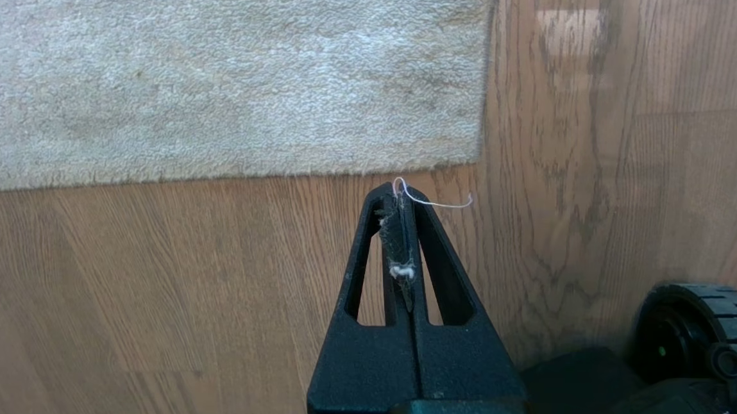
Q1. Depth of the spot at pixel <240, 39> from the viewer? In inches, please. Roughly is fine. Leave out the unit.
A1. 16

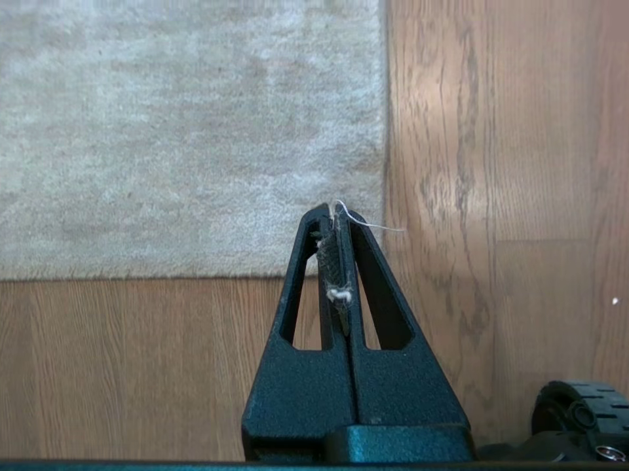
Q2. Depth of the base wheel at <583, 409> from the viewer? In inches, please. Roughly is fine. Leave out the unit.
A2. 19

